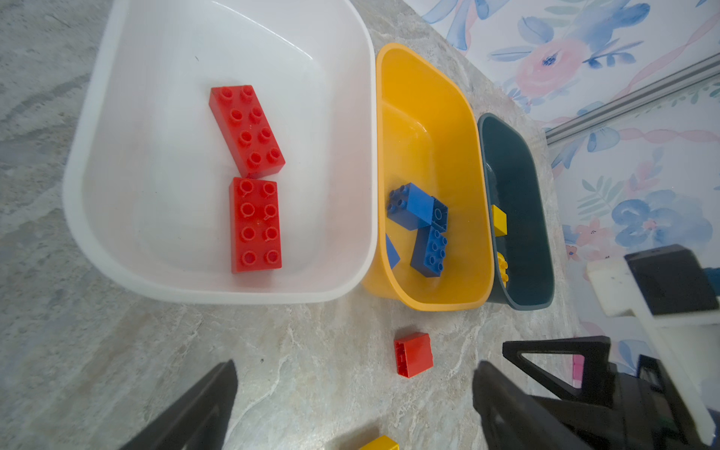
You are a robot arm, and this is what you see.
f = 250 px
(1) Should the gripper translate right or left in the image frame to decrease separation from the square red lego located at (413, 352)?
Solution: right
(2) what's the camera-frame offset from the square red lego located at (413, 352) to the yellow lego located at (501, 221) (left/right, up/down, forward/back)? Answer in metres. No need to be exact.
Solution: right by 0.16 m, then up by 0.13 m, then forward by 0.12 m
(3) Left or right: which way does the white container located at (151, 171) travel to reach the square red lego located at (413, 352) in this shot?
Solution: right
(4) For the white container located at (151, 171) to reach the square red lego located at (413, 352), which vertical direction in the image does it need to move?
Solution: down
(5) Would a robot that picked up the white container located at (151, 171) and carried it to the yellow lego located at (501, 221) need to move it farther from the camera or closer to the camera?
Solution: farther
